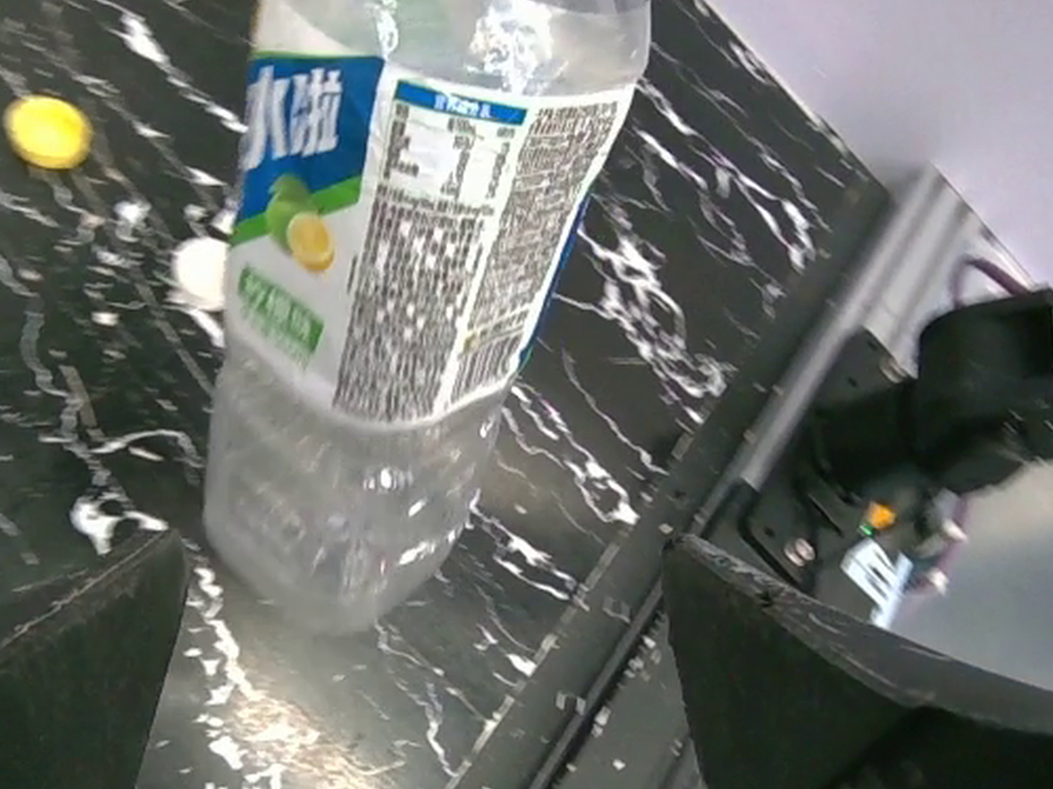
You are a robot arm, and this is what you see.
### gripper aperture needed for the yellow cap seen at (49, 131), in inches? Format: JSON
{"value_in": 1.4}

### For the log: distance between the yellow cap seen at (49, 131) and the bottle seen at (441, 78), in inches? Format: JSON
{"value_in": 12.4}

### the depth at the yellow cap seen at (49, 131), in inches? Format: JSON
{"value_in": 14.6}

